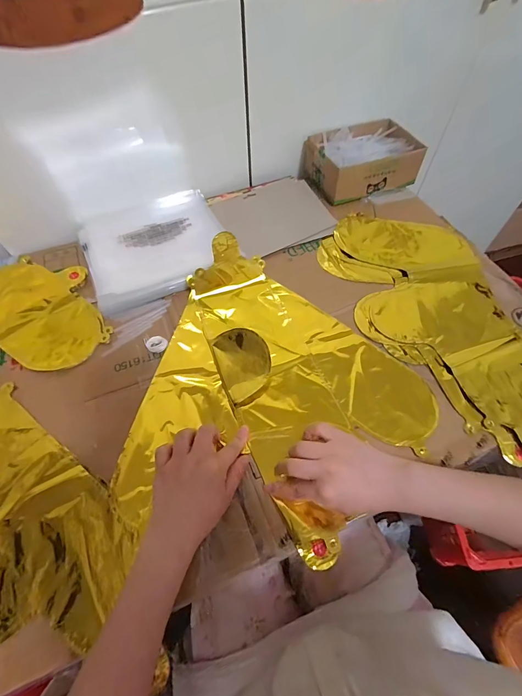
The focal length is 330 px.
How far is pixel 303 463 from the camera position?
34.0cm

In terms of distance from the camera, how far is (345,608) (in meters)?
0.414

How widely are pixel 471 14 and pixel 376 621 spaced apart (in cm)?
101.0

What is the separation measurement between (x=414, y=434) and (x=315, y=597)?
275 mm

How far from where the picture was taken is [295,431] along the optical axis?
1.322 feet

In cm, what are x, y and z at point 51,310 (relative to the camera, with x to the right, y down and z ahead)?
(-31.4, -5.6, 49.3)

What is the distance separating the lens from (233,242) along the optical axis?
48.4 centimetres

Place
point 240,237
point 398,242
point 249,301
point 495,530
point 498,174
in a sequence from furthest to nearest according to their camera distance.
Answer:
point 498,174
point 240,237
point 398,242
point 249,301
point 495,530

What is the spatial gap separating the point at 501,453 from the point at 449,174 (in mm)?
1203

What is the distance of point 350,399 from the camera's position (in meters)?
0.421

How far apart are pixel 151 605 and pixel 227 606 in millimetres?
183

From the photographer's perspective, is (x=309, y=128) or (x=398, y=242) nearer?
(x=398, y=242)

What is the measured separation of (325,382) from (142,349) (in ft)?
0.847

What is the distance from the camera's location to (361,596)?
0.429 metres

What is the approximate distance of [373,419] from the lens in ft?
1.336

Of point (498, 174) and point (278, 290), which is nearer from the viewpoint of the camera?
point (278, 290)

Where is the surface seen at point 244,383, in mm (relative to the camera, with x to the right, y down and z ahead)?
(-21, 45, 419)

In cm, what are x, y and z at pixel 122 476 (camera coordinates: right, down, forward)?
(-15.6, 14.4, 37.0)

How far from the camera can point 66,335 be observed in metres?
0.466

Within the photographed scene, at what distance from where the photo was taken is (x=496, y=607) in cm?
59.9

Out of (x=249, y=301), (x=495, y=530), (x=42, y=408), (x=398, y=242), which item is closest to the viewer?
(x=495, y=530)

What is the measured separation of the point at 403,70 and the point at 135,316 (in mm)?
820

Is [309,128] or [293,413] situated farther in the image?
[309,128]
